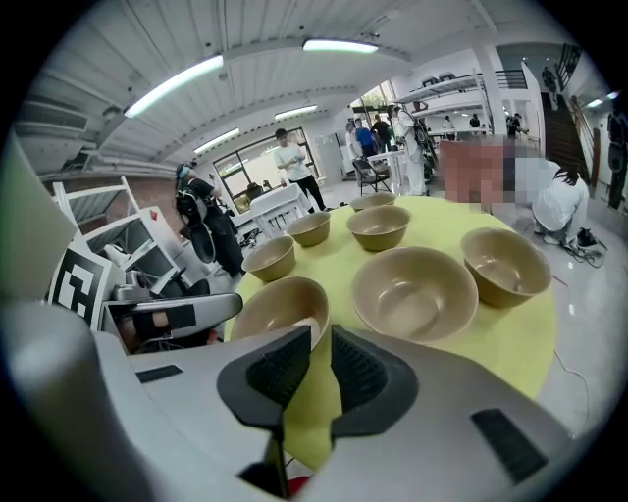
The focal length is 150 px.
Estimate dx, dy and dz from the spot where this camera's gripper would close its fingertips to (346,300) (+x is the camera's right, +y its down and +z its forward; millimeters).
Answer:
(46, 11, 92)

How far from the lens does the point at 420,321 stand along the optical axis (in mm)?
135

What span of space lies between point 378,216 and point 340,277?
0.157m

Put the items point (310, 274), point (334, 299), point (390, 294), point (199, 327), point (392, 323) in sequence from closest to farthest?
1. point (199, 327)
2. point (392, 323)
3. point (390, 294)
4. point (334, 299)
5. point (310, 274)

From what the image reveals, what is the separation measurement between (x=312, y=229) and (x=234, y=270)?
6.888 feet

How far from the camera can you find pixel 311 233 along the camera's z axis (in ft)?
1.020

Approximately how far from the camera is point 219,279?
7.261ft

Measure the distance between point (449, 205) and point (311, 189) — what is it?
2405mm

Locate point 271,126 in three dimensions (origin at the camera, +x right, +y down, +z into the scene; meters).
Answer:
(-1.624, -4.390, 4.070)

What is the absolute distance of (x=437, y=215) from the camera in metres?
0.285

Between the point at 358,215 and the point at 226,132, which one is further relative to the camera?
the point at 226,132

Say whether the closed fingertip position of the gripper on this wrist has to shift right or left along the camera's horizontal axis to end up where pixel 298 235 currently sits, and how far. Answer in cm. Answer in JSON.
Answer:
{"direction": "left", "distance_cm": 3.5}

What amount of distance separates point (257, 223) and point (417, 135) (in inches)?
104.38

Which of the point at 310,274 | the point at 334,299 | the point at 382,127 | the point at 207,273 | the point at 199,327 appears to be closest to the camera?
the point at 199,327

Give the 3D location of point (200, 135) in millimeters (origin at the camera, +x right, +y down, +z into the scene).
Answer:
(-2753, -2774, 2368)

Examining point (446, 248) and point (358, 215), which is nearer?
point (446, 248)

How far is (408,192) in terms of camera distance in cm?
231.3

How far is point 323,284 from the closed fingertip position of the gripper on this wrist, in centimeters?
13.2

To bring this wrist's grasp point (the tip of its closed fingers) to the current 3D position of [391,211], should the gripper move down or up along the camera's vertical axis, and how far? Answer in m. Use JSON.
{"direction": "up", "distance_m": 0.139}

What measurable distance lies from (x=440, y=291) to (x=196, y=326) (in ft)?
0.831

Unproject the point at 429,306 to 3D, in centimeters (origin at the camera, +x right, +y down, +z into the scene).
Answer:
(12.8, 6.0, 14.3)

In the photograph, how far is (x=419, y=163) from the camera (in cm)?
193.9

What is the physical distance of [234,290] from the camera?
178.2 centimetres

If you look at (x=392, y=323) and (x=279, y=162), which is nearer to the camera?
(x=392, y=323)

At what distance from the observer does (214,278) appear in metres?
2.315

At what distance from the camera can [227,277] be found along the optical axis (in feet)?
7.068

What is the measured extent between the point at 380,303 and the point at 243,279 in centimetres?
30.3
